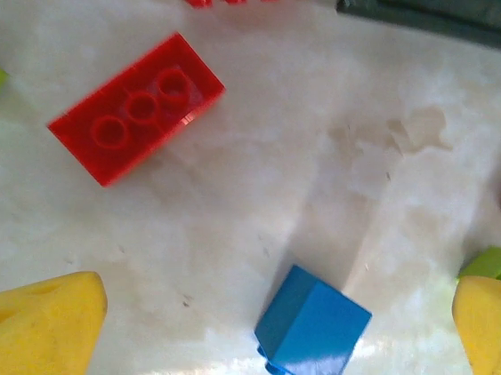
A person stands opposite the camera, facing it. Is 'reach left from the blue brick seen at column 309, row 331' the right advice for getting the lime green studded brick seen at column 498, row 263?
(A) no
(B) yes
B

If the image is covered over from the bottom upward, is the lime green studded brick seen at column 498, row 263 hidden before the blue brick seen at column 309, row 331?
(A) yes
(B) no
B

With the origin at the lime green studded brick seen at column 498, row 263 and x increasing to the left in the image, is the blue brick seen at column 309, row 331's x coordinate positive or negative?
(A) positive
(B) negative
A

